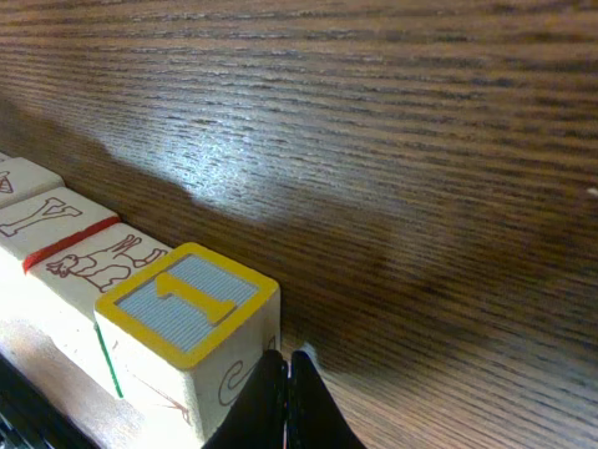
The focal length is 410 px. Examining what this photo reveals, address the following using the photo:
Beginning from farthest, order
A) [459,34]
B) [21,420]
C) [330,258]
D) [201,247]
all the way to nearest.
[21,420]
[201,247]
[330,258]
[459,34]

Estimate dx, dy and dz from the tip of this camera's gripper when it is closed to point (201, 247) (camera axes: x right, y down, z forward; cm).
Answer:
(-2.1, -2.9, 0.6)

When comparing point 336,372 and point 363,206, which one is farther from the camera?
point 336,372

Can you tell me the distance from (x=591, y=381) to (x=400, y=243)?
3.4 cm

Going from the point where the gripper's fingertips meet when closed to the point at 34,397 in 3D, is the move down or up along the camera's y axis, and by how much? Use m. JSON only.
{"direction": "down", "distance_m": 0.124}

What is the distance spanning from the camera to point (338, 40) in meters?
0.061

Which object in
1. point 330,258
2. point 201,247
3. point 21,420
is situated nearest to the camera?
point 330,258

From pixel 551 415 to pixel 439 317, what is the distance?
0.93 inches

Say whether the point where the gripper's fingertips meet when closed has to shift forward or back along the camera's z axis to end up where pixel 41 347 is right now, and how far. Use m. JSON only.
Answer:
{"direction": "forward", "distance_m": 0.172}

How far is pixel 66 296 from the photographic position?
0.093 metres

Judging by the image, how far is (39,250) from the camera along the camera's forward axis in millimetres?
103

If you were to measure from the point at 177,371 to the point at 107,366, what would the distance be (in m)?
0.031

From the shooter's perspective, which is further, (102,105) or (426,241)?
(102,105)

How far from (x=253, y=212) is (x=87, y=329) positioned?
0.154 ft

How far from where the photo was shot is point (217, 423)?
3.40 inches

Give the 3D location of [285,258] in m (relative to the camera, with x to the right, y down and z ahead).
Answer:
(-0.003, 0.007, 0.088)

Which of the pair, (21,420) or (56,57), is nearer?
(56,57)

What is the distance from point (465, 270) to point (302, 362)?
3.8 cm

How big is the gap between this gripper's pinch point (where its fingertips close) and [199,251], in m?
0.035

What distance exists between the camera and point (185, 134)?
8.9 centimetres

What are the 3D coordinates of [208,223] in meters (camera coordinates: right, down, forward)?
(-0.022, 0.000, 0.099)

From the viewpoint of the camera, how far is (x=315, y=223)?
0.079 meters

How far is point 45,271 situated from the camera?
99 mm

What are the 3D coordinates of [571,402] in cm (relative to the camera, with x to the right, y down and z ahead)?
(4.3, 2.8, 6.6)

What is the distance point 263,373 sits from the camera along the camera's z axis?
7.8 centimetres

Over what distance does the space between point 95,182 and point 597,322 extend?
12.6 cm

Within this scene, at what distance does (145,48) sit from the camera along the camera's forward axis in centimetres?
8.5
